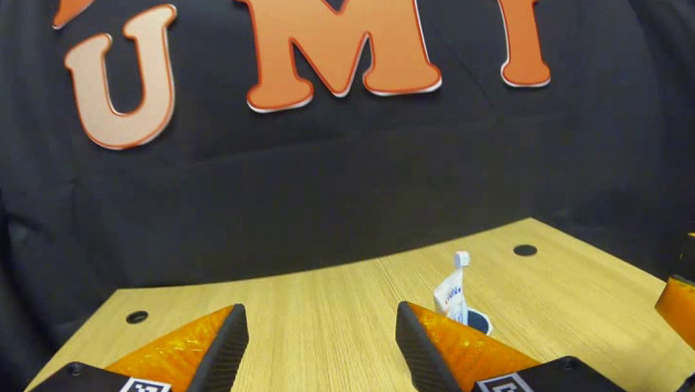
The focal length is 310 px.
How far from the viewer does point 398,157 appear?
1.450ft

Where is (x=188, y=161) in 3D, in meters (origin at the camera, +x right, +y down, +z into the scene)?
(-0.217, -0.053, 0.380)

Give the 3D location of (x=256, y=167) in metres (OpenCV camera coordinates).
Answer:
(-0.122, -0.044, 0.404)

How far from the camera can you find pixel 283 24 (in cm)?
32.8

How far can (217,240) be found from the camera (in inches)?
17.00

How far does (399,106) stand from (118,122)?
403 mm

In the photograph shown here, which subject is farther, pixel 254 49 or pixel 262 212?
pixel 262 212

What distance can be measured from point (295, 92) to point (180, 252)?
1.067 feet

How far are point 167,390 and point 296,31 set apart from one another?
406mm

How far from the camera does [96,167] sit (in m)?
0.35

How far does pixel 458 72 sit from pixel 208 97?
0.36m

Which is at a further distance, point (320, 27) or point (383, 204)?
point (383, 204)

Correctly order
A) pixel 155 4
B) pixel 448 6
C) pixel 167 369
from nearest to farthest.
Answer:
1. pixel 167 369
2. pixel 155 4
3. pixel 448 6

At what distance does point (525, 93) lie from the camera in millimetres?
445

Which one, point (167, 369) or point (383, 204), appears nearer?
point (167, 369)

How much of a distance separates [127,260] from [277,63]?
425 millimetres

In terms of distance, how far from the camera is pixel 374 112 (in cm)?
41.1

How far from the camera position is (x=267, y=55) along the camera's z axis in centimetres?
34.1

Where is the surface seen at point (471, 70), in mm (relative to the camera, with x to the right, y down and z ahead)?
(197, -215, 413)

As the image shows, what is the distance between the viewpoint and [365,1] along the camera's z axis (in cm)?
33.3

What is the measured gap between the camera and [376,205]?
0.46 meters

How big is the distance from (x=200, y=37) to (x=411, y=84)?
293 millimetres

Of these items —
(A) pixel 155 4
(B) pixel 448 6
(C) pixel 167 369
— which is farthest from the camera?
(B) pixel 448 6
